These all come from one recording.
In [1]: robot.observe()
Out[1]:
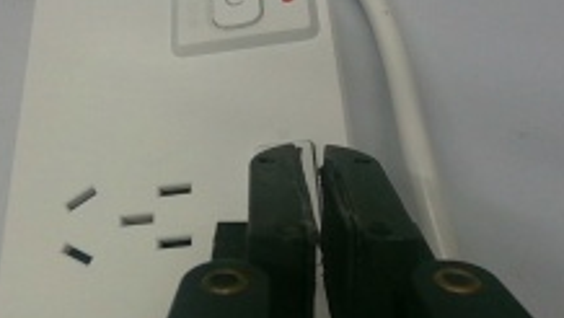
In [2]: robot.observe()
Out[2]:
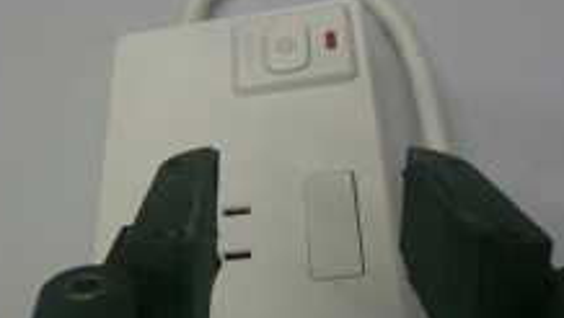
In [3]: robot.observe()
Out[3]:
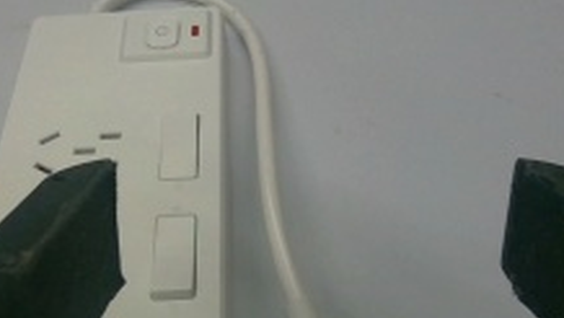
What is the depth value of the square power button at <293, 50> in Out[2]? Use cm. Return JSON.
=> {"estimate_cm": 17.3}
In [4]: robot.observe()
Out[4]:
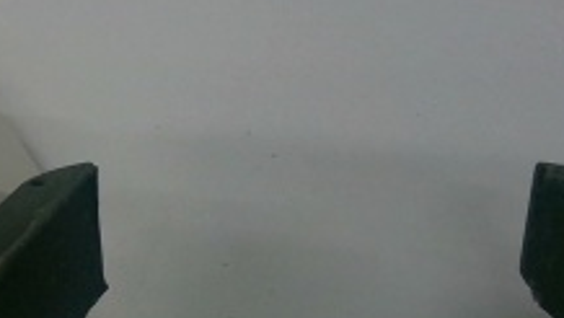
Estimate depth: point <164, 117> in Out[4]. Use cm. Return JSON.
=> {"estimate_cm": 14.6}
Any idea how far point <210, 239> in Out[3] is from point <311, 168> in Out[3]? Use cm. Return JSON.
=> {"estimate_cm": 6.1}
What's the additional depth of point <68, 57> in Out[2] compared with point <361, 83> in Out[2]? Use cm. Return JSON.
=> {"estimate_cm": 6.0}
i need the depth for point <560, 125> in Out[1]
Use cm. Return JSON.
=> {"estimate_cm": 15.3}
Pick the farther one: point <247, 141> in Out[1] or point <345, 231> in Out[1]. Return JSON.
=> {"estimate": "point <247, 141> in Out[1]"}
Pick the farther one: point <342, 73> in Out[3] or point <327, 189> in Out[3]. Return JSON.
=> {"estimate": "point <342, 73> in Out[3]"}
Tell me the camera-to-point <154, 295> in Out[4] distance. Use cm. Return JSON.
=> {"estimate_cm": 12.1}
